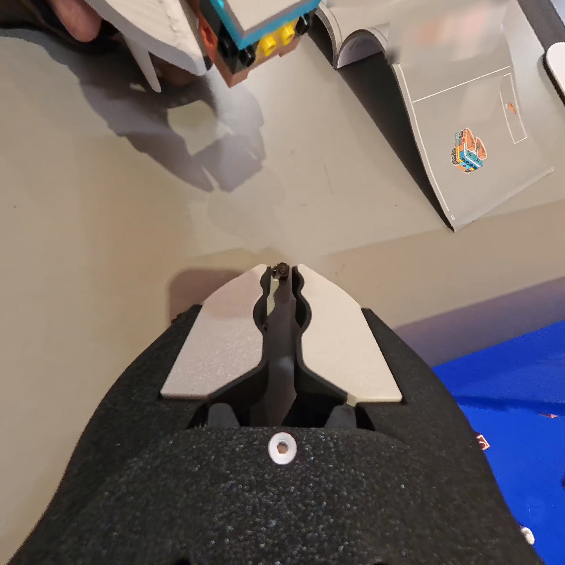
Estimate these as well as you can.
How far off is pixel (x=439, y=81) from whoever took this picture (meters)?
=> 0.175 m.
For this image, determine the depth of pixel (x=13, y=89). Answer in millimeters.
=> 158 mm.
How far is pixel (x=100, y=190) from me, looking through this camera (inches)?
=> 6.0 in.
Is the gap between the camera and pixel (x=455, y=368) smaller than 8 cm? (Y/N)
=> N.
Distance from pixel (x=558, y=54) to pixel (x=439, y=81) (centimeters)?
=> 19.6 cm.
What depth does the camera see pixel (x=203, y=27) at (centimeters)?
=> 7.0 cm.
